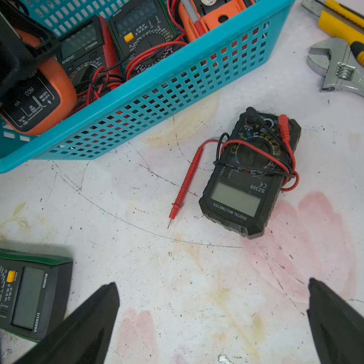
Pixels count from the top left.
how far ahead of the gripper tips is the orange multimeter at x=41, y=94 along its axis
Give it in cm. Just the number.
15
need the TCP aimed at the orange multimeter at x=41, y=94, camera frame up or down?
up
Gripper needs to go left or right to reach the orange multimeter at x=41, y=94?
left
